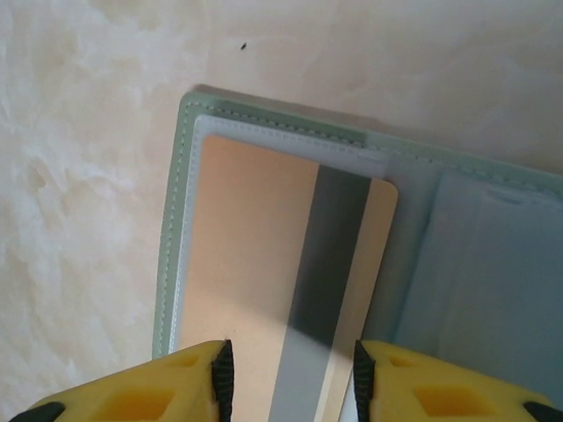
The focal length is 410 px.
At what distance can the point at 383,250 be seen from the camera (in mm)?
89

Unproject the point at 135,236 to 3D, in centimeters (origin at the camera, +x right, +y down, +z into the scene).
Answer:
(-5.2, 0.9, 14.6)

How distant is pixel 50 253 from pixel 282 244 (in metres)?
0.127

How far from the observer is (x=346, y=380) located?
3.89 inches

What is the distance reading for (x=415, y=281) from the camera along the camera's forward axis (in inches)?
3.39

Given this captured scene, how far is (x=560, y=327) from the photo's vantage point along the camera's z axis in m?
0.073

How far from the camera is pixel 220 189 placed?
0.364 feet

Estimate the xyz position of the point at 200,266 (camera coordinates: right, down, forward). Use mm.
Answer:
(-24, 16, 119)

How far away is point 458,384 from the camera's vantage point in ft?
0.225

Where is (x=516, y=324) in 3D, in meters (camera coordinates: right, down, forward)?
(0.045, 0.022, 0.077)

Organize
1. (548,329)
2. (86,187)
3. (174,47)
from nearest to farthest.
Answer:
(548,329)
(174,47)
(86,187)

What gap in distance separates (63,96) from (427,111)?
0.446ft

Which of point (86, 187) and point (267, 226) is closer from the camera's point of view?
point (267, 226)

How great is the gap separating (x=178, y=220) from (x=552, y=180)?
0.101 metres

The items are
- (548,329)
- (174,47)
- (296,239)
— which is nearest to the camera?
(548,329)

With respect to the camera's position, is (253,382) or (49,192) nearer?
(253,382)

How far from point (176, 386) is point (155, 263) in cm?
7.8

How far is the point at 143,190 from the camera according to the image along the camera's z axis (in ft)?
0.457

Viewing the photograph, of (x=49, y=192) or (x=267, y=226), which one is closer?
(x=267, y=226)

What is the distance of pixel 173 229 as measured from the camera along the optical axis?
0.134 metres

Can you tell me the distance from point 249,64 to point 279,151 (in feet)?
0.090

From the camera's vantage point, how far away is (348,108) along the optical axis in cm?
9.5
